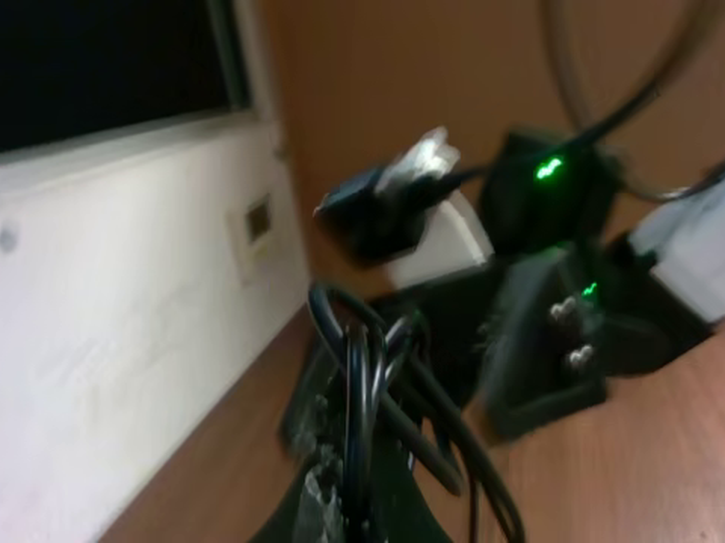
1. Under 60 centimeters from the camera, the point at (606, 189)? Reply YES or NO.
YES.
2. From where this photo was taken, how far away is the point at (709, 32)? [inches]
26.4 inches.
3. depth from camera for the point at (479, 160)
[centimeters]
83.4 centimeters.
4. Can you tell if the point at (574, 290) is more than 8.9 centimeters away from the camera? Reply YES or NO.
YES.
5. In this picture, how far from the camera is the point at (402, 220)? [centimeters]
23.2 centimeters.
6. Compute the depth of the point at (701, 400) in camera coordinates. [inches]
23.5 inches.
